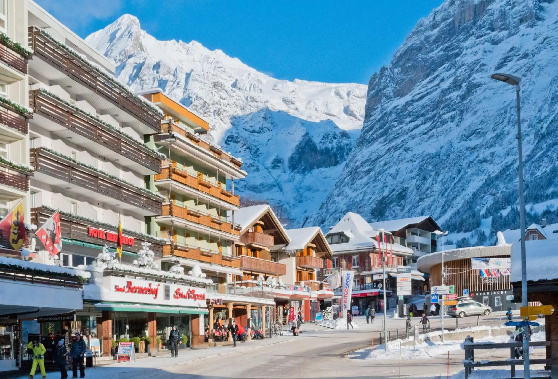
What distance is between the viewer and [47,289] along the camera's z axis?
109 ft

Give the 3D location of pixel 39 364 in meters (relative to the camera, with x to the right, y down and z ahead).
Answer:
(-9.29, 6.82, 31.23)

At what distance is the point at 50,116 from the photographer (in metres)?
42.5

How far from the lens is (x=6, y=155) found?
3988cm

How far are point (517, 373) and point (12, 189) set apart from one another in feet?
80.0

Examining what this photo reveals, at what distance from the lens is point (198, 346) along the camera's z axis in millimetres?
51500

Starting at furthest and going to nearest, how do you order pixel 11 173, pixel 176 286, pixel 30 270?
pixel 176 286 > pixel 11 173 > pixel 30 270

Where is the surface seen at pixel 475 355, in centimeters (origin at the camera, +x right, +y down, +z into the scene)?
(1036, 875, 4241)

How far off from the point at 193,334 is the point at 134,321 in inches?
290

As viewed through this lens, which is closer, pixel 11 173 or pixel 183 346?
pixel 11 173

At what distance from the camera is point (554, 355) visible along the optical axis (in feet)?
81.3

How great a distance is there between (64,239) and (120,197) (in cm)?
779

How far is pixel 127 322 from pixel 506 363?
25.6 metres

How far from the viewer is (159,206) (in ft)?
188

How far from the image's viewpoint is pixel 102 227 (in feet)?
157

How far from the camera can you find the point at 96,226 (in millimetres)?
47156

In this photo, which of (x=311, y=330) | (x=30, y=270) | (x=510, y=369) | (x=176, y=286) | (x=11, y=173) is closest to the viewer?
(x=510, y=369)

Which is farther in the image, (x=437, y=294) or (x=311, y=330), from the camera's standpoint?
(x=311, y=330)

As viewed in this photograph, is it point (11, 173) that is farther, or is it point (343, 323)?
point (343, 323)

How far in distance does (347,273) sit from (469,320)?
1098 cm

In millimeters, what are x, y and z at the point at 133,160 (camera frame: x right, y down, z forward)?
(-9695, -1899, 53562)

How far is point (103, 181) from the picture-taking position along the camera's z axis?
1911 inches

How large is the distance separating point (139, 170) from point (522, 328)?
3736cm
